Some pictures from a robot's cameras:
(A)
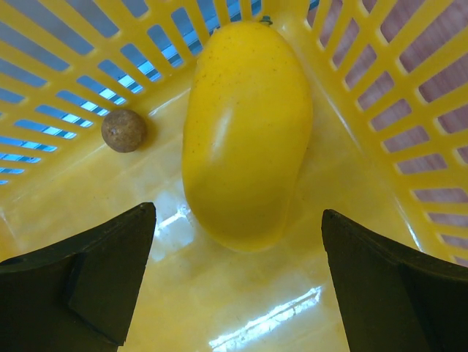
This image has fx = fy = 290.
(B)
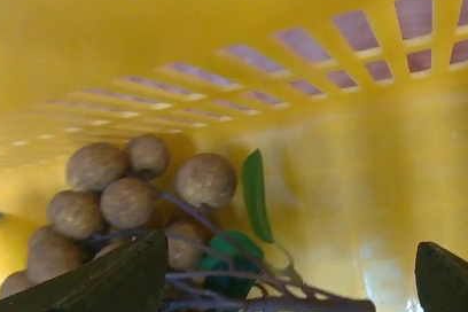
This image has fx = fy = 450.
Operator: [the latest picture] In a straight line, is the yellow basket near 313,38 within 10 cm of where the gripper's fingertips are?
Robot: yes
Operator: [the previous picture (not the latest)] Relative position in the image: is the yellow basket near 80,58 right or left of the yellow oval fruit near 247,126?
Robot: left
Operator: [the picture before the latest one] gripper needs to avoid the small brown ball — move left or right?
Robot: right
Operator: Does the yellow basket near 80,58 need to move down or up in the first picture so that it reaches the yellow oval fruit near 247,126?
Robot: down
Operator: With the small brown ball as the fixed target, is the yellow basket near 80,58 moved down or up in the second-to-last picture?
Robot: down
